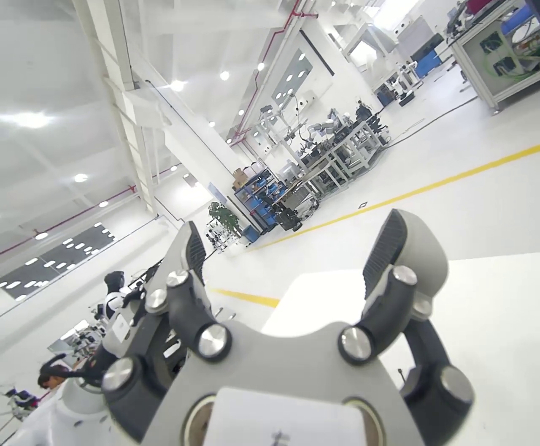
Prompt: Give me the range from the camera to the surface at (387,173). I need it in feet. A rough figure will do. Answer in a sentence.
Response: I'd estimate 10 ft.

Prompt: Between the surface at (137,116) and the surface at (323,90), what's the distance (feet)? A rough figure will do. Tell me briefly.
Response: Best guess: 24 ft.

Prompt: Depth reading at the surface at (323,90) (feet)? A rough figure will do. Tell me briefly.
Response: Around 28 ft.

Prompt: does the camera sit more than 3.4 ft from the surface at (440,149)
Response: yes

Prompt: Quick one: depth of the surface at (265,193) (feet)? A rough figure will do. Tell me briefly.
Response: Close to 18 ft.

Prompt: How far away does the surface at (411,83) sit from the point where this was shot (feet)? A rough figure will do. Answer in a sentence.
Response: I'd estimate 24 ft.

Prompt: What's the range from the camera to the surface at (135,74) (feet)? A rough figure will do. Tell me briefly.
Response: 19 ft from the camera.

